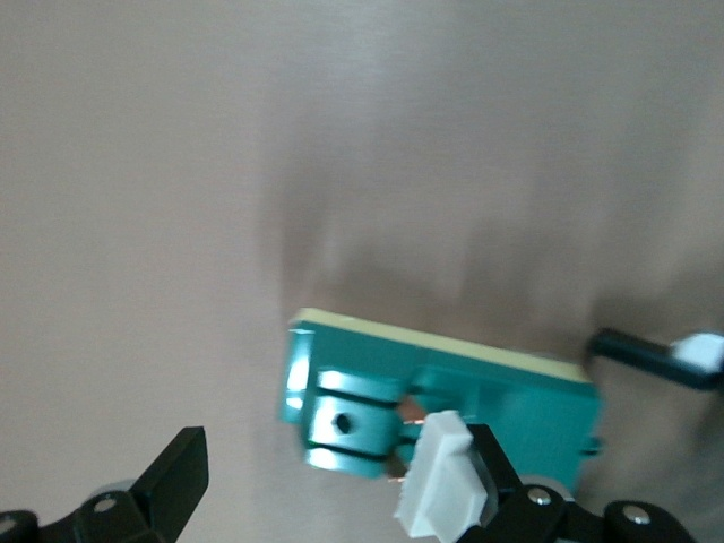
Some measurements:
The distance between the lens and the white lever at column 439, row 481 is 5.3 inches.
In this image, the depth of the block at column 453, row 390 is roughly 6.1 inches.
The nearer to the camera, of pixel column 696, row 96 and pixel column 626, row 365, is pixel column 696, row 96.
Pixel column 543, row 480 lies at roughly 6.2 inches from the camera.
distance from the white lever at column 439, row 481 to the block at column 453, row 390 is roughly 1.2 inches
Of pixel column 191, row 243 and pixel column 537, row 102, the one sitting further away is pixel column 191, row 243.
Looking through the camera, pixel column 696, row 370 is about 5.8 inches away.
